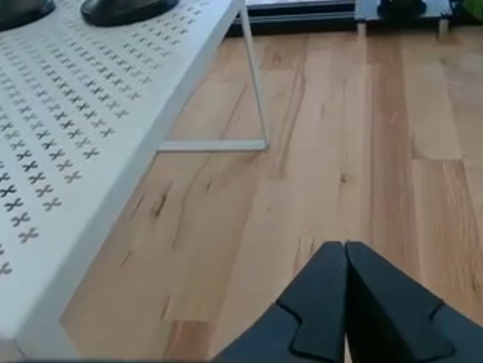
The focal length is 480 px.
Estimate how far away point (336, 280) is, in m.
0.084
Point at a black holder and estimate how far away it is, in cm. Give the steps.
Position in the image: (128, 0)
Endpoints: (85, 2), (177, 2)
Size in the image = 177 - 85 = 92 px
True size ~ 6.5 cm
Depth = focal length * true size / size in the image = 480 * 6.5 / 92 = 33.9 cm
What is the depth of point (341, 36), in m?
0.676
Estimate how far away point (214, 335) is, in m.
0.318
